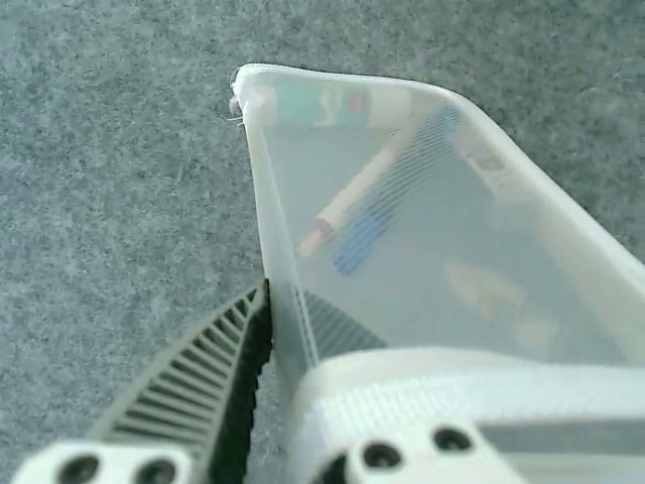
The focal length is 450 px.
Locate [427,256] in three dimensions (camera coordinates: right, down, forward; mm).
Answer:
(52, 6, 223)

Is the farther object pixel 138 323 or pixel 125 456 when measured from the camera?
pixel 138 323

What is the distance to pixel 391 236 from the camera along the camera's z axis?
0.22 meters

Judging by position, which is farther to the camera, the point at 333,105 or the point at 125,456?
the point at 333,105

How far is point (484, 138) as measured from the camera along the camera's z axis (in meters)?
0.24

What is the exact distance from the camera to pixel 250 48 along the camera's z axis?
240mm

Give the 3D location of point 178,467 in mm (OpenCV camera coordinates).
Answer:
(-22, 35, 71)

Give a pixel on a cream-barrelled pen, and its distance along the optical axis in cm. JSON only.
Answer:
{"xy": [358, 193], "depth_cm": 22.7}

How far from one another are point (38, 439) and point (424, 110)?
0.907 feet

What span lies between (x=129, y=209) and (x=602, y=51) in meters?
0.27

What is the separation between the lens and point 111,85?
0.782 feet

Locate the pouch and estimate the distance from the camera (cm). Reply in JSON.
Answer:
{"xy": [403, 233], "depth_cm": 22.5}

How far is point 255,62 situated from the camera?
24.0 centimetres

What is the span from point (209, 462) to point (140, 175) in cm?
19.8

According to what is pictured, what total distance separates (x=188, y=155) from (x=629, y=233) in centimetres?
24.5

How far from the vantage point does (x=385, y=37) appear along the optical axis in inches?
9.52

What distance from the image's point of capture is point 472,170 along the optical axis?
0.790 feet

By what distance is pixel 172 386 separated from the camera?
3.58 inches
